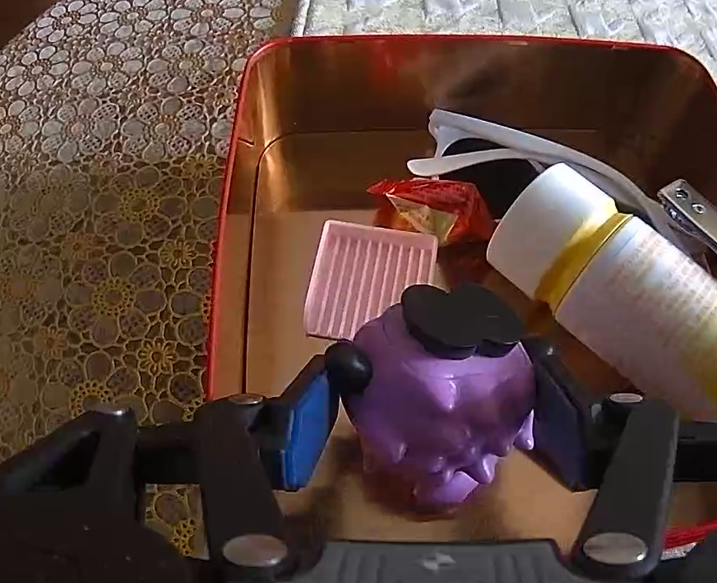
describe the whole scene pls A black gripper with blue pads is closed around a spiky purple figure at a metal tin with a red rim and coppery inside. The tin also has a white bottle with a yellow band, a pink ribbed tray, a shiny red wrapper, white plastic pieces and a metal clipper. It sits on a surface covered with a lacy floral cloth, with a pale patterned fabric behind.
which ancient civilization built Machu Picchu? The Inca built Machu Picchu in the 15th century.
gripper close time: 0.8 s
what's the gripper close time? 0.8 s
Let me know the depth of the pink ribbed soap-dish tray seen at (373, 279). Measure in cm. 21.6 centimetres
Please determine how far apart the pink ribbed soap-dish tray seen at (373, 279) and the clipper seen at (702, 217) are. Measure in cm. 12.1 centimetres
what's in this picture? A gripper is holding a bumpy purple toy with black parts over a red-rimmed tin that has a bottle, a pink ribbed tray and other small items in it.
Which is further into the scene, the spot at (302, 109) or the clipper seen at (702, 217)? the spot at (302, 109)
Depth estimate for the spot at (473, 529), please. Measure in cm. 18.6 centimetres
